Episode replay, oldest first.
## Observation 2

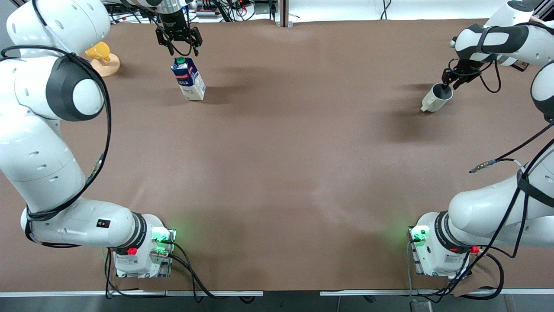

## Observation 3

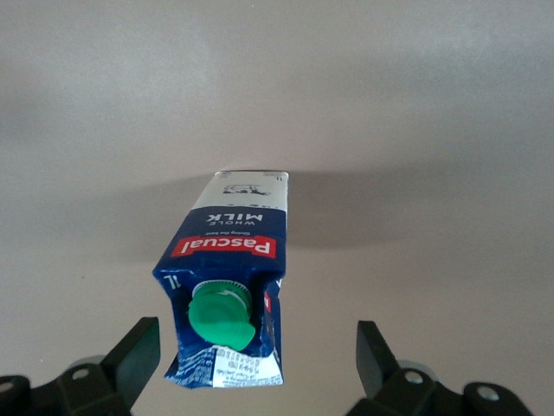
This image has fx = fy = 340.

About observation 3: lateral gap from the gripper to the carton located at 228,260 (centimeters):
left 1.6
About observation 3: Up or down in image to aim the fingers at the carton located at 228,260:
up
